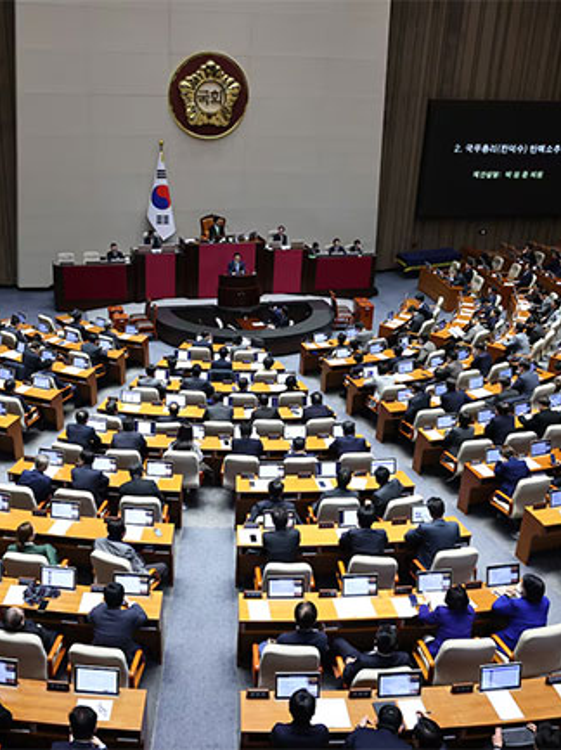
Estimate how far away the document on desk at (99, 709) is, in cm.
536.7
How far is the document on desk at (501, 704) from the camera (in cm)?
542.6
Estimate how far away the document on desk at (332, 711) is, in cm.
526.2
